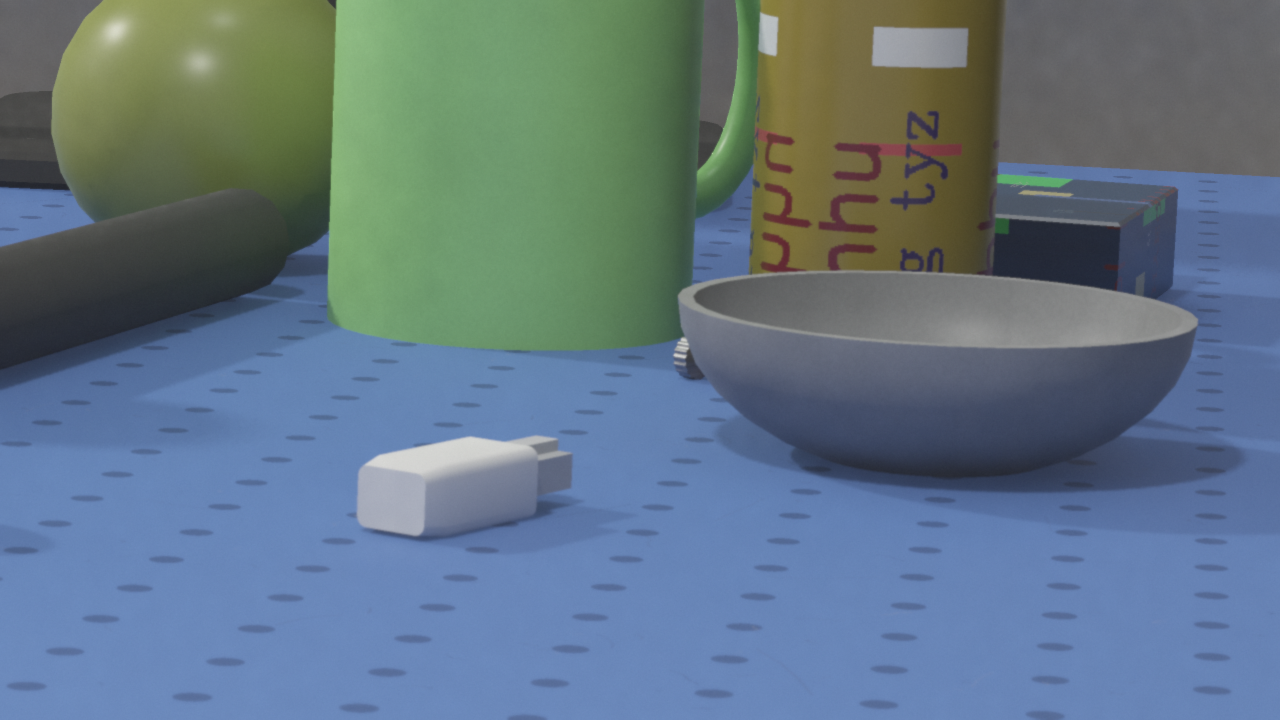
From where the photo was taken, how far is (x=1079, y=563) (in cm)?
87.2

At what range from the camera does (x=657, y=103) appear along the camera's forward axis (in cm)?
109.7

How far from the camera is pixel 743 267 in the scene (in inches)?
48.87

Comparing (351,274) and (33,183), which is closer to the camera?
(351,274)

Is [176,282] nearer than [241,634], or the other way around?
[241,634]

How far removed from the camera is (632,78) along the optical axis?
1.090m

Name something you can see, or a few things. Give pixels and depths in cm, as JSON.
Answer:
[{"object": "bowl", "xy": [935, 384], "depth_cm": 92.2}]

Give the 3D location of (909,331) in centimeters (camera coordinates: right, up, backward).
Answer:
(5.6, 0.6, -101.6)

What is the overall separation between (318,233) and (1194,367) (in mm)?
223

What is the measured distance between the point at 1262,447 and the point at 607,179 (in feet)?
0.559

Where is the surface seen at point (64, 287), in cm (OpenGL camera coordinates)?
(-12.1, 1.5, -103.4)

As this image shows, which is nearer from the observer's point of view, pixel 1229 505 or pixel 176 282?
pixel 1229 505

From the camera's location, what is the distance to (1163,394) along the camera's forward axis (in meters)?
0.954

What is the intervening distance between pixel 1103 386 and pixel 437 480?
141mm

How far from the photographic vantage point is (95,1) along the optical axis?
1632mm

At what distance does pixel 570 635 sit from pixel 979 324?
241 mm

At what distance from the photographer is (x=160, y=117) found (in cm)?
116.1

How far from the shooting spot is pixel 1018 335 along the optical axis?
3.321ft
